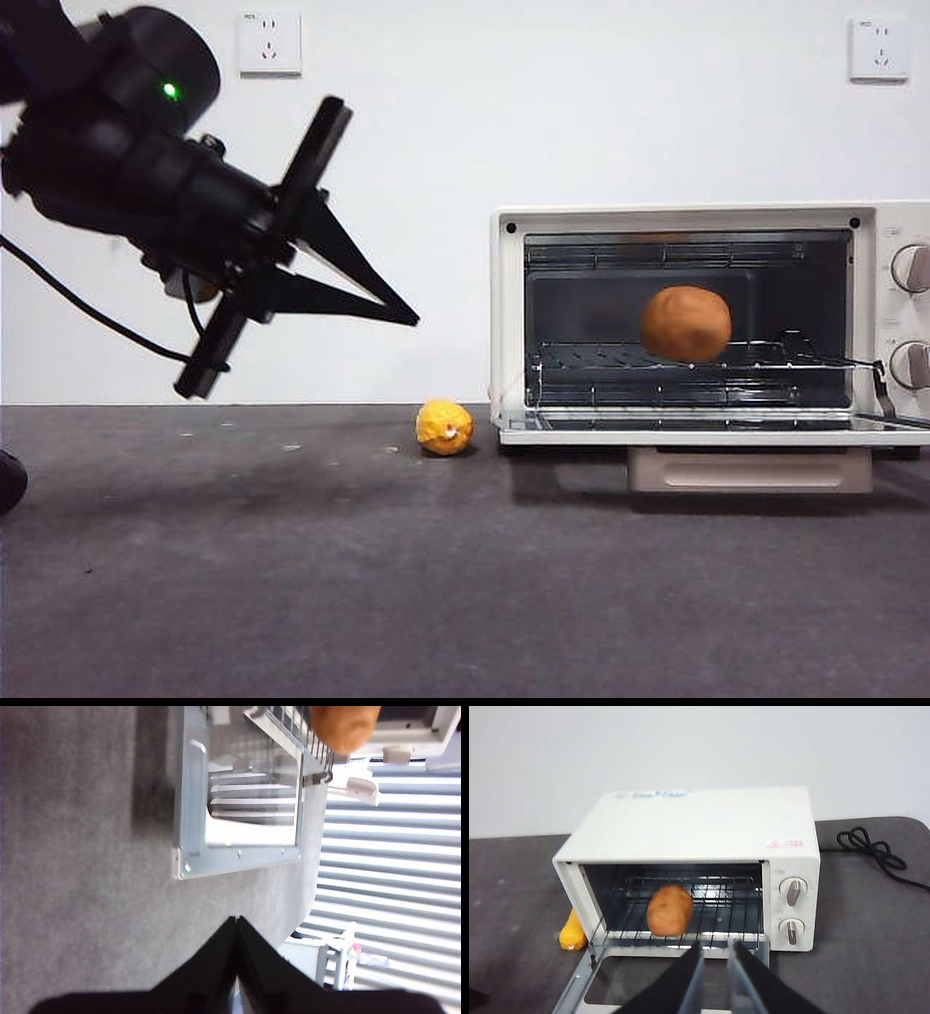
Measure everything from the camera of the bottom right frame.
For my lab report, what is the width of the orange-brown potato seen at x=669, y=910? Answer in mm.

64 millimeters

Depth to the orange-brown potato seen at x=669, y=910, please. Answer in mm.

507 millimeters

